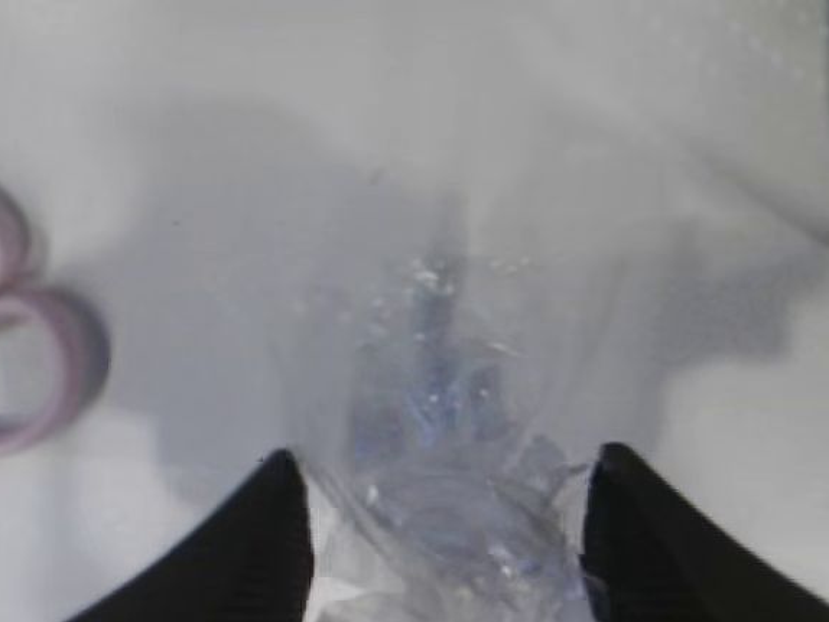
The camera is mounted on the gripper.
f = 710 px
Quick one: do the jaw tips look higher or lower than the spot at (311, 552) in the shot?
higher

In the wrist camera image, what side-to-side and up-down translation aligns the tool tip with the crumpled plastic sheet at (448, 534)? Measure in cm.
0.1 centimetres right and 1.6 centimetres down

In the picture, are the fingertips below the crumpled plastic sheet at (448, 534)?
no

